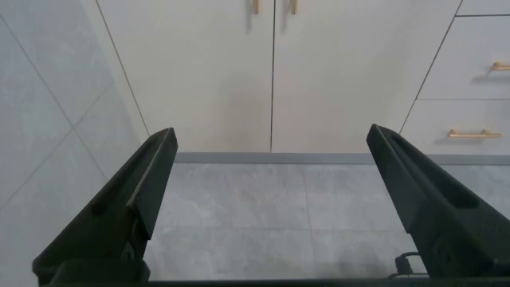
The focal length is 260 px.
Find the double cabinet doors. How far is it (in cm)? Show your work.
Location: (238, 72)
Edges: (127, 76), (424, 76)
Size in the image = 424 - 127 = 297 px
Actual size ≈ 81.9 cm
Depth = focal length * actual size / size in the image = 260 * 81.9 / 297 = 71.7 cm
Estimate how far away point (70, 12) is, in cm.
56.7
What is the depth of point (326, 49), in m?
0.65
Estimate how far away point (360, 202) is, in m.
0.91
